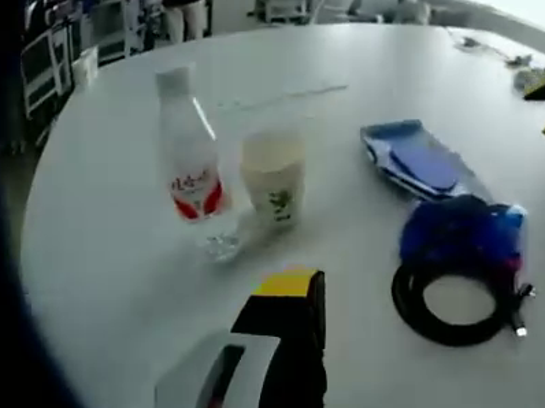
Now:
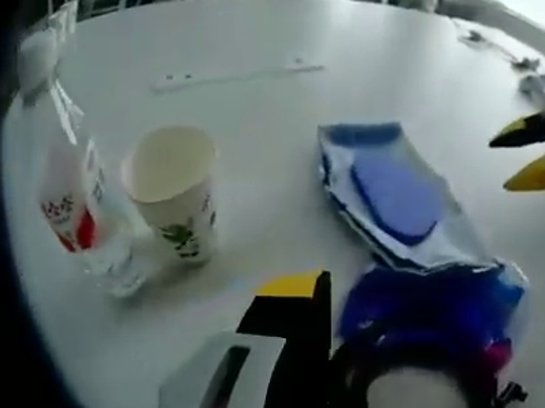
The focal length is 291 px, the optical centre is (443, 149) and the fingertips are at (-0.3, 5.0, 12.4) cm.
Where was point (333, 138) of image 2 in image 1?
[372, 135]
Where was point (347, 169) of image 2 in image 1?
[387, 153]
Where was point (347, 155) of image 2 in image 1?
[384, 145]
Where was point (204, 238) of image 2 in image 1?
[296, 204]
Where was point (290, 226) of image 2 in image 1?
[351, 197]
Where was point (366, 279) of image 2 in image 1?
[415, 215]
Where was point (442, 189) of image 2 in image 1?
[458, 161]
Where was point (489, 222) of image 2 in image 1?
[496, 181]
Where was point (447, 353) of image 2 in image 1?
[476, 266]
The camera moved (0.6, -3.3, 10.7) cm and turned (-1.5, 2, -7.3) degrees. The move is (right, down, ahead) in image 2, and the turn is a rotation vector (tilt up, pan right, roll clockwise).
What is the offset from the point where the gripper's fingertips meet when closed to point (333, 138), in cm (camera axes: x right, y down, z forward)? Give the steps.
In image 1: (372, 135)
Lens distortion: too large to triangulate
Depth ≈ 29.6 cm
Right of the camera ≈ -11.7 cm
Down from the camera ≈ -1.2 cm
Offset = (right, down, depth) - fingertips = (-11.7, -1.2, 29.6) - (-0.3, 5.0, 12.4) = (-11.4, -6.2, 17.2) cm
Is that point where the fingertips would close? no
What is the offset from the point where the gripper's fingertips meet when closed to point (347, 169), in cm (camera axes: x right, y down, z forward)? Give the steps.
In image 1: (387, 153)
Lens distortion: small
With the camera's turn undone = (387, 153) rotated by (1.5, -2, 7.3) degrees = (377, 138)
Shift in y = 138 - 169 = -31 px
Pixels from centre = 138 - 149 = -11 px
Depth = (focal length · move down - pixels from centre · move ahead) / shift = (291 · (-3.3) - (-11) · 10.7) / (-31) = (-960.3 - (-117.7)) / (-31) = -842.6 / (-31) = 27.2 cm
Right of the camera ≈ -9.3 cm
Down from the camera ≈ 1.9 cm
Offset = (right, down, depth) - fingertips = (-9.3, 1.9, 27.2) - (-0.3, 5.0, 12.4) = (-9.0, -3.1, 14.8) cm
Is that point where the fingertips would close? no
